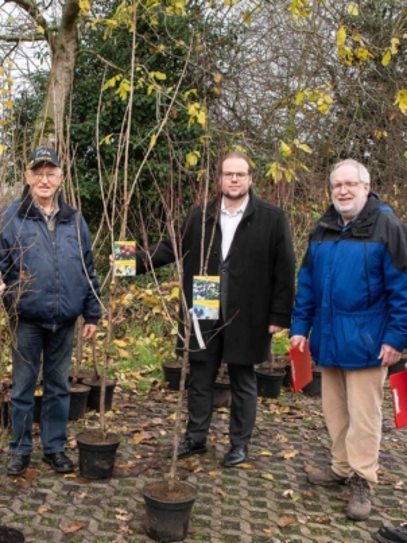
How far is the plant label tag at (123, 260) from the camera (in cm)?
380.3
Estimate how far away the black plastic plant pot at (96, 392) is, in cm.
527.0
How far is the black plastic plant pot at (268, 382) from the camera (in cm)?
596.1
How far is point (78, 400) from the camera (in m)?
4.96
